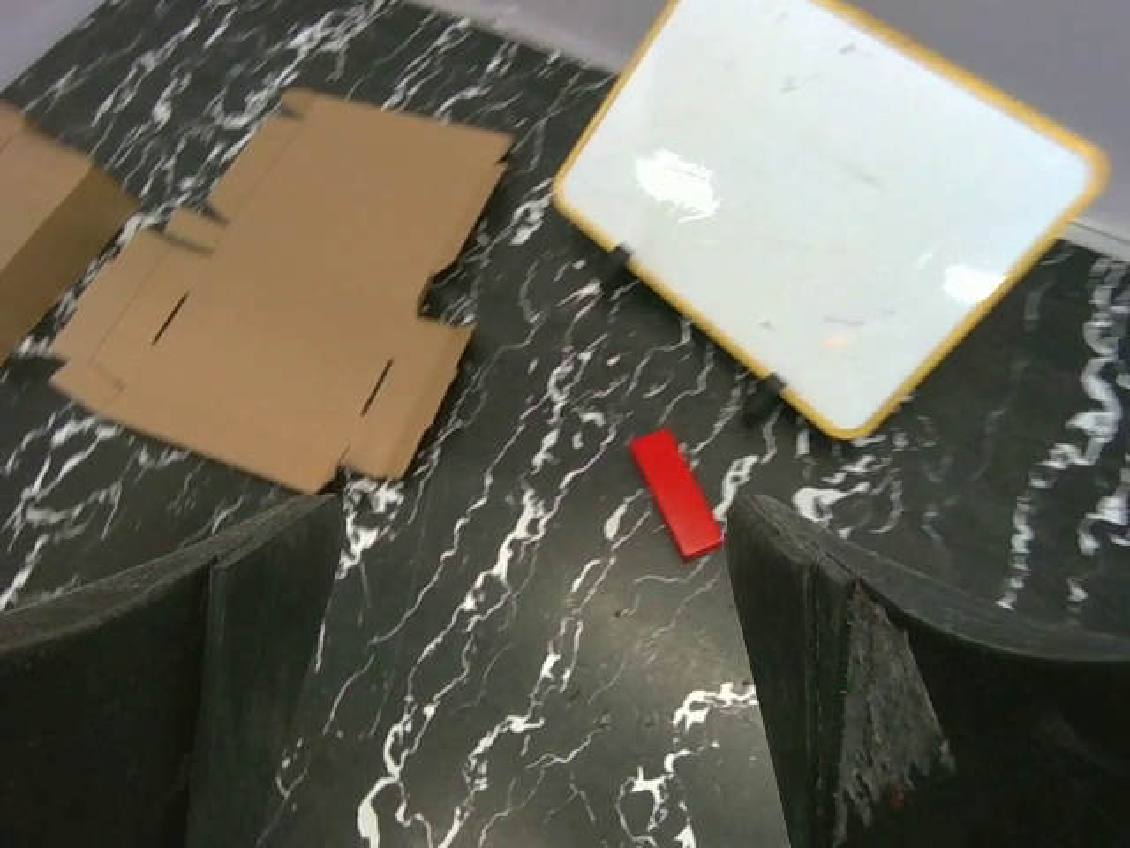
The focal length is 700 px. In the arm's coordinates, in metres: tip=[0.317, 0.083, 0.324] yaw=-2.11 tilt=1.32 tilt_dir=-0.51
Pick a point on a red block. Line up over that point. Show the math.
Red block: at (684, 507)
Going straight down, the gripper lands at: (597, 671)
Gap right in the image ≈ 0.060 m
Gap up in the image ≈ 0.099 m
Image right, in the arm's axes = (cos(yaw), sin(yaw)) = (cos(-2.11), sin(-2.11)) = (-0.513, -0.858)
Image up, in the arm's axes = (-sin(yaw), cos(yaw)) = (0.858, -0.513)
Move = gap right × image right + gap up × image up = 0.060 × (-0.513, -0.858) + 0.099 × (0.858, -0.513) = (0.054, -0.102) m
New position = tip + move = (0.317, 0.083) + (0.054, -0.102) = (0.371, -0.019) m
Length of the move = √(0.054² + (-0.102)²) = 0.115 m
Already lined up (within 0.02 m)? 0.115 ≥ 0.02, so no
